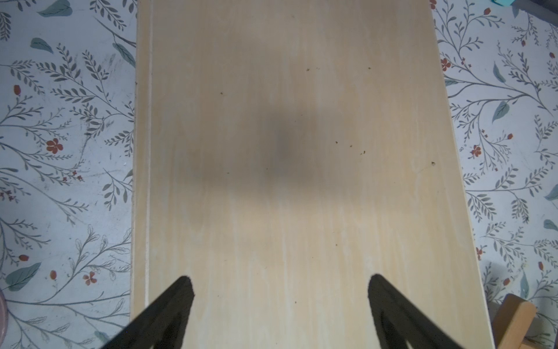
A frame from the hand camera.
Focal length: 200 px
What's the along-axis gap between the gripper tips and the board at (299, 185), in centimetres? -> About 8.7 cm.
Find the gripper displacement, left-right and up-down in the camera view, that aligns it with the board at (299, 185). Report lengths in centimetres. -> Needs 1.8 cm right and 0.2 cm up to point at the board at (299, 185).
